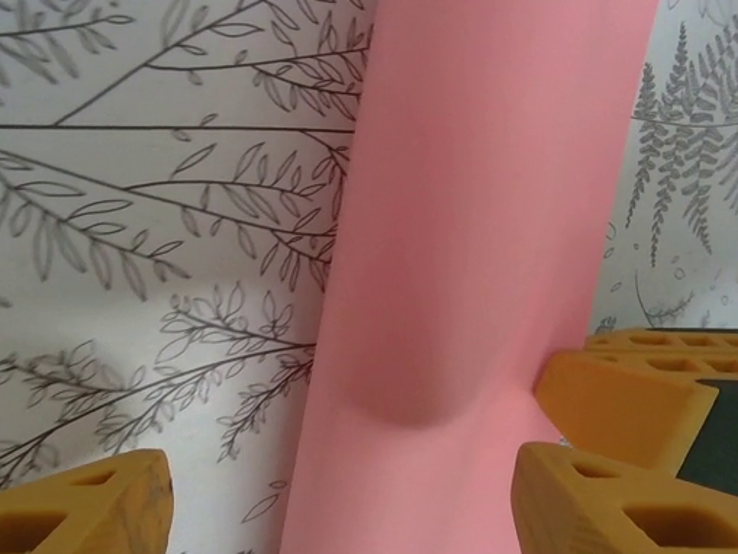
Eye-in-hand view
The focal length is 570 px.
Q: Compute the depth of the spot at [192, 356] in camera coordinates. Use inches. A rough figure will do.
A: 4 in.
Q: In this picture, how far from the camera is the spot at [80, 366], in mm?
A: 92 mm.
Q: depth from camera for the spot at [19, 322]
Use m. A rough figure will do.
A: 0.08 m.
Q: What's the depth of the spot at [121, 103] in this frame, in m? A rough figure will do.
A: 0.08 m.
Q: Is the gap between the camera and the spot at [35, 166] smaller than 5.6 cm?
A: No.
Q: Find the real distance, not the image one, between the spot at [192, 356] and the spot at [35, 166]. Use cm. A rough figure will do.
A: 4 cm.
